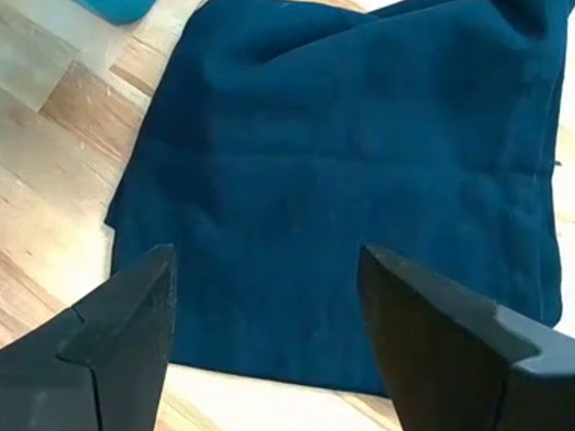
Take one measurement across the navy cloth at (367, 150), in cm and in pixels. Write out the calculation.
True size ~ 21.6 cm
Edge pixels: (140, 134), (556, 165)
Size in the image = sqrt((556 - 140)**2 + (165 - 134)**2) = 417 px
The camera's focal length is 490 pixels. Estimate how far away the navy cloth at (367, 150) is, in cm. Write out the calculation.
Depth = focal length * true size / size in the image = 490 * 21.6 / 417 = 25.4 cm
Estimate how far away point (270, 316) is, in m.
0.26
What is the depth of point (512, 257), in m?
0.24
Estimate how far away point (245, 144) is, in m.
0.25
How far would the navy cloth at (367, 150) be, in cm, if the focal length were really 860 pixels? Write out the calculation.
Depth = focal length * true size / size in the image = 860 * 21.6 / 417 = 44.5 cm
